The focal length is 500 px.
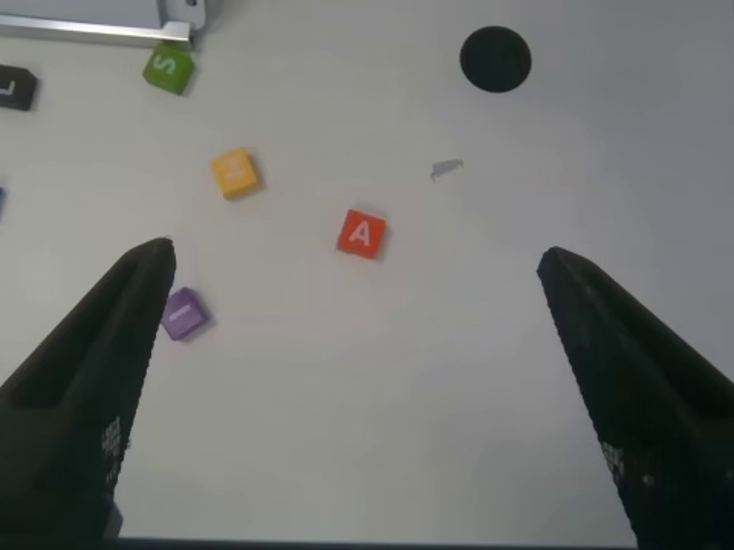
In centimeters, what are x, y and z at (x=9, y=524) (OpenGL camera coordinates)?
(-4.6, -3.2, -5.9)

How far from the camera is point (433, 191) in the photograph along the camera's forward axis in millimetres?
402

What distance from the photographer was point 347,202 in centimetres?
39.4

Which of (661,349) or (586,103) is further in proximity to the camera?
(586,103)

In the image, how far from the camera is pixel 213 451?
357 millimetres

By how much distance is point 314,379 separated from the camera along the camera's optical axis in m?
0.372

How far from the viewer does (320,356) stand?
37.5 centimetres

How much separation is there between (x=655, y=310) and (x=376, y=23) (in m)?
0.320

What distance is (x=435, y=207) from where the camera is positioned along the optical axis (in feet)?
1.312

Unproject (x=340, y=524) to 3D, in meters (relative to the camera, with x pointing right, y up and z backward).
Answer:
(-0.020, -0.183, -0.359)

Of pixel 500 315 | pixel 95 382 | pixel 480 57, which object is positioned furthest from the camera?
pixel 480 57

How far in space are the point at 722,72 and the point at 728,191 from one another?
0.332 ft

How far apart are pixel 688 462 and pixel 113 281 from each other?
0.350 ft

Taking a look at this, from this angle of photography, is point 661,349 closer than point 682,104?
Yes

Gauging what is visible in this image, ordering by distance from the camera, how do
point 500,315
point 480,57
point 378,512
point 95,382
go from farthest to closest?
point 480,57 → point 500,315 → point 378,512 → point 95,382

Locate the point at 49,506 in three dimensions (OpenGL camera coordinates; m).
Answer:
(-0.044, -0.032, -0.064)

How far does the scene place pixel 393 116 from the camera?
1.334 ft

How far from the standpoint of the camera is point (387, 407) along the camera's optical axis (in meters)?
0.375

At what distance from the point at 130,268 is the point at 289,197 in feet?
0.957

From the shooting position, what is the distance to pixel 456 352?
0.386 meters

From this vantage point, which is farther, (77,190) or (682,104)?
(682,104)

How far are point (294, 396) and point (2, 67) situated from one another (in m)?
0.346

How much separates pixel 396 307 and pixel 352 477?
130 millimetres
